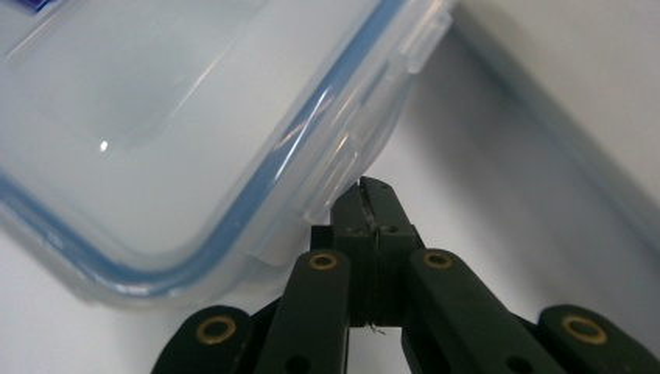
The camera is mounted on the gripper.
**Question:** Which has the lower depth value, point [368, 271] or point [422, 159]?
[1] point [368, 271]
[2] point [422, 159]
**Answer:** [1]

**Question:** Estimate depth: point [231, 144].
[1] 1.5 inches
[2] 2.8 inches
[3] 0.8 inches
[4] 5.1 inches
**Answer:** [4]

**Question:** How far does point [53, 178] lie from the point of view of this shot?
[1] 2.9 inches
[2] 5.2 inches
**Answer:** [2]

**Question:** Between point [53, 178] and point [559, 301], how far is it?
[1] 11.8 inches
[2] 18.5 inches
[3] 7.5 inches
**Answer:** [3]

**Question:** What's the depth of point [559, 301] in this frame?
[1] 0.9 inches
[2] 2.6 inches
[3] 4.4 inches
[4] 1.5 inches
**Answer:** [3]

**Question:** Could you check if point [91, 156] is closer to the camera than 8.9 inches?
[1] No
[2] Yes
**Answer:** [2]

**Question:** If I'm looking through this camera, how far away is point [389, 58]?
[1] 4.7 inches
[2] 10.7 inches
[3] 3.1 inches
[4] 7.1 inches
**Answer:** [1]

